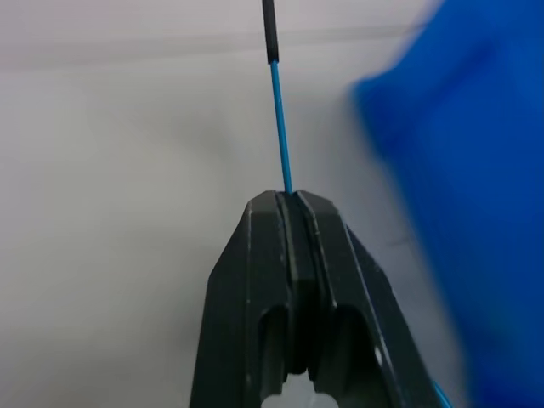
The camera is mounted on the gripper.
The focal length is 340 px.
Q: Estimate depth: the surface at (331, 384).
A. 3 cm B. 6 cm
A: B.
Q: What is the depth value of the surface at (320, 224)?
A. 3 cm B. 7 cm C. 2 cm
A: B.
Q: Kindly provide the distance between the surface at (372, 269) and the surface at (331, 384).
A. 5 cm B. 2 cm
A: B.
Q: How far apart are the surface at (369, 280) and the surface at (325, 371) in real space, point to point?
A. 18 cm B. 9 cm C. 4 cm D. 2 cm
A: D.
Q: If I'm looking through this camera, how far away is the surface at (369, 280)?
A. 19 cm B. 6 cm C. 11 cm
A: B.
